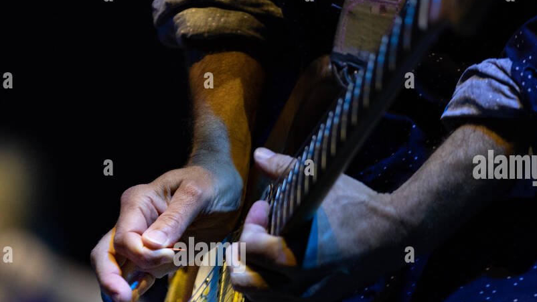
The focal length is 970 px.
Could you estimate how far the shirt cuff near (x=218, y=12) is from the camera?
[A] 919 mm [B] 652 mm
[A]
